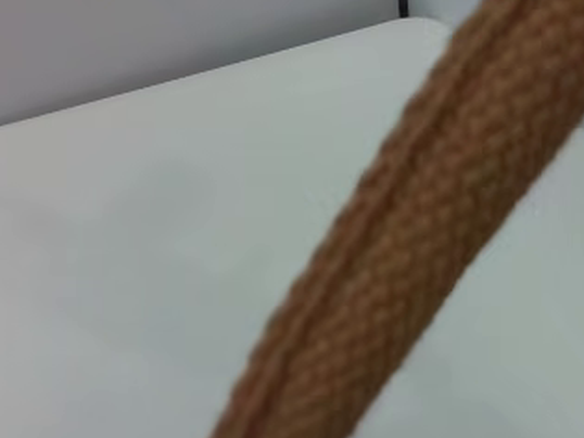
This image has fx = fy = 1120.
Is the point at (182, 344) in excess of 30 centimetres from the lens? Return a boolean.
true
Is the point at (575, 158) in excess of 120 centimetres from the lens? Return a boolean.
false
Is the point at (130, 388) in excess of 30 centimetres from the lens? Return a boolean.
true
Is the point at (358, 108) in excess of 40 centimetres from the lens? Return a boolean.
true
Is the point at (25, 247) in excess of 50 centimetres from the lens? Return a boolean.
true
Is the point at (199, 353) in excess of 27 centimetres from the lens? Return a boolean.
true
